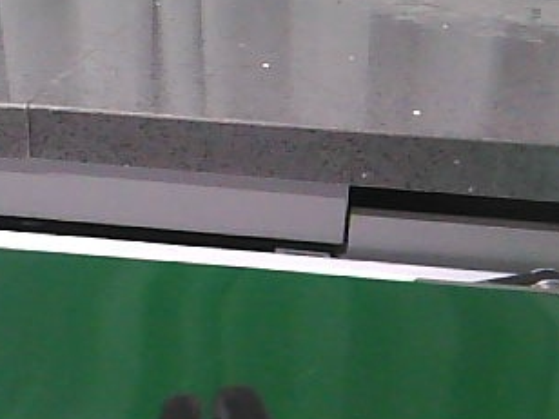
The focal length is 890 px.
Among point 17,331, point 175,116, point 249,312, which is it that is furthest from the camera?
point 175,116

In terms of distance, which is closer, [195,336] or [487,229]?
[195,336]

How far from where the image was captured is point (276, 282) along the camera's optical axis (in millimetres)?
438

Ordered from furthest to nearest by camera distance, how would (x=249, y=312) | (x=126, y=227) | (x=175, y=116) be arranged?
(x=126, y=227)
(x=175, y=116)
(x=249, y=312)

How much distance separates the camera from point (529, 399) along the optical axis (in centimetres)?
36.1

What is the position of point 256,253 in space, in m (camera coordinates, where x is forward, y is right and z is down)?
(0.641, -0.016, 0.031)

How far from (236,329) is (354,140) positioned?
23.2cm

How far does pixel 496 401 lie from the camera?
0.358 metres

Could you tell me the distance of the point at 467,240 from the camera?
631 millimetres

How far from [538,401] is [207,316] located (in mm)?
142

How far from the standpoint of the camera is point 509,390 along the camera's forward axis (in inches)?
14.45

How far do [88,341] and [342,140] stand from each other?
27.0 centimetres

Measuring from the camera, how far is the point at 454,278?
2.036ft

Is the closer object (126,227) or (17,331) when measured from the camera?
(17,331)

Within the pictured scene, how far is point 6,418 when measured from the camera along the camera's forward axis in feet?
1.052

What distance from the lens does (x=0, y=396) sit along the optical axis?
13.13 inches

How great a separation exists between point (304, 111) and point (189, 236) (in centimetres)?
12.2

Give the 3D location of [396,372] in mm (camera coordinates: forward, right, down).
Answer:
(372, 48, 67)

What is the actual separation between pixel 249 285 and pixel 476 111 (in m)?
0.289

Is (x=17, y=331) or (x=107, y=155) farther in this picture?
(x=107, y=155)

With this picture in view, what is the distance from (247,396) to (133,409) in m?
0.236

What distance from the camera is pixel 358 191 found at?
625 mm

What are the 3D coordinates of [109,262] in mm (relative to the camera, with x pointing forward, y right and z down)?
(443, -85, 26)
